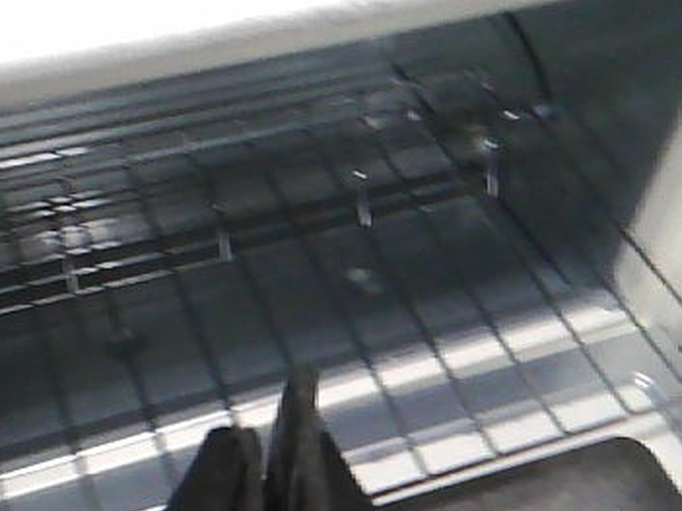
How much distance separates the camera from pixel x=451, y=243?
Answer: The camera is 39.2 centimeters from pixel x=451, y=243.
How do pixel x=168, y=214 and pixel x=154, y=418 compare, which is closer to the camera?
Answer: Pixel x=154, y=418, I think.
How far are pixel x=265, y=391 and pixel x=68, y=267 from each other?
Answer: That's roughly 9.8 centimeters.
